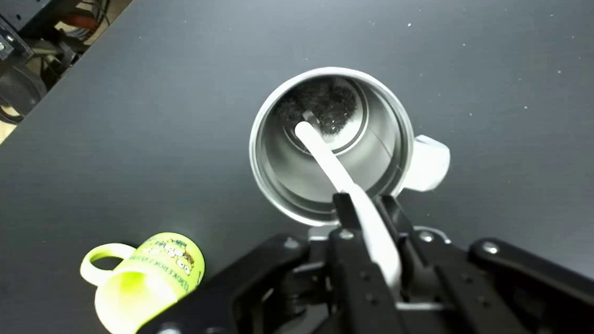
Estimate the distance from the camera to the spot at <345, 203>.
Around 156 millimetres.

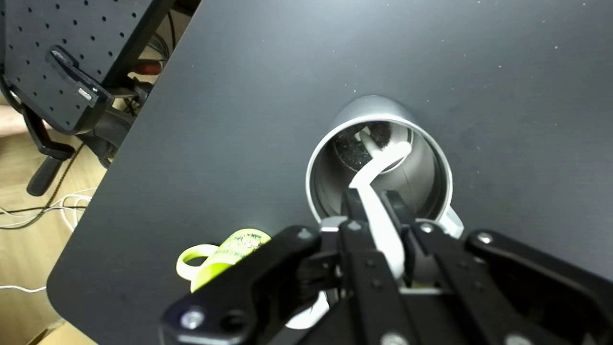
Estimate the distance from the camera to the spot at <269, 221>.
Around 480 millimetres.

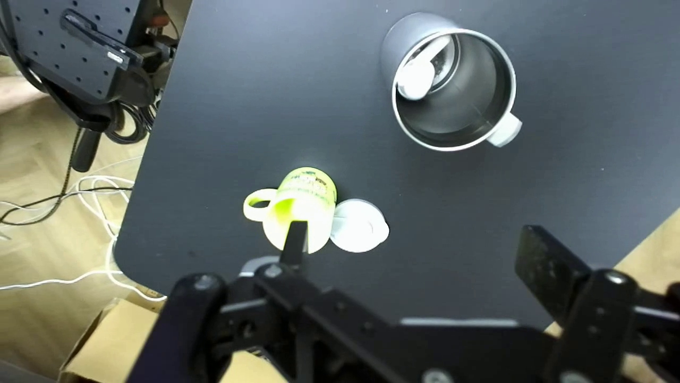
Estimate the distance from the camera to the spot at <259, 176>.
Around 572 millimetres.

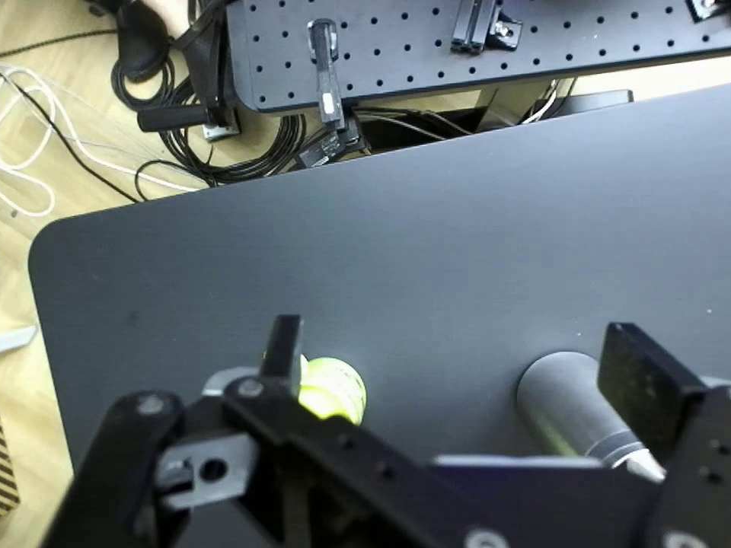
Estimate the distance from the camera to the spot at <454, 399>.
Around 582 millimetres.

